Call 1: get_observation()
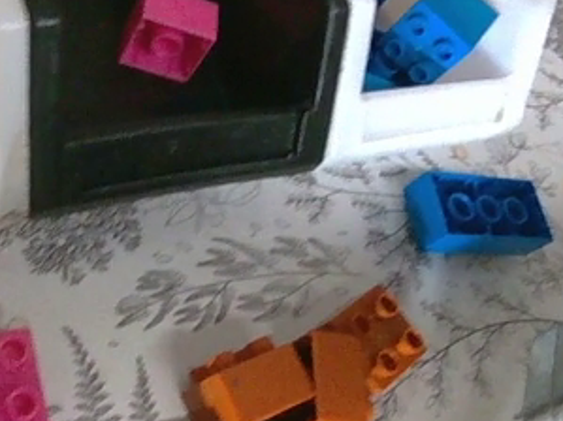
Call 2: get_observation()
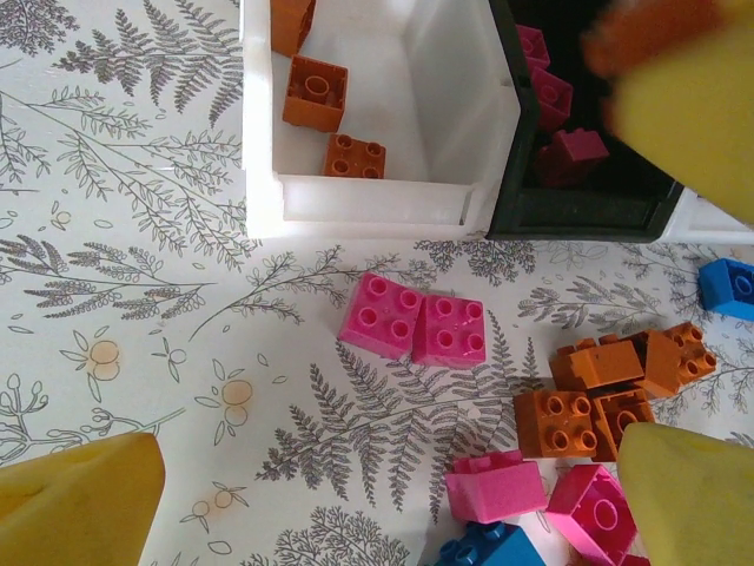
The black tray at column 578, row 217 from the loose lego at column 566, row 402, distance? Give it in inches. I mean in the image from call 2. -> About 4.0 inches.
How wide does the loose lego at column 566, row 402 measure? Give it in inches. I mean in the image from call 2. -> About 1.4 inches.
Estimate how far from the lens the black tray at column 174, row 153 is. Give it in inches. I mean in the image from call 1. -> About 10.1 inches.
